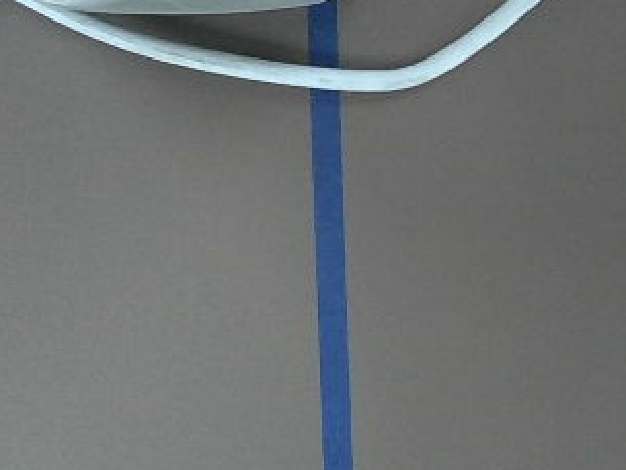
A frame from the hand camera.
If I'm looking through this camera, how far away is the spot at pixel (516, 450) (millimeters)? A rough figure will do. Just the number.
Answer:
343
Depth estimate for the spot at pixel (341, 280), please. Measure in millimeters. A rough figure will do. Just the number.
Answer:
339
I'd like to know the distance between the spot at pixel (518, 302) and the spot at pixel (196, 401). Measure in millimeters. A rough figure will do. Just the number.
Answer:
120
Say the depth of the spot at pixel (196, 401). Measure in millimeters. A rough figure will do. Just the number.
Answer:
349
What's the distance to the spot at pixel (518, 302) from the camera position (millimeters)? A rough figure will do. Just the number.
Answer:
336
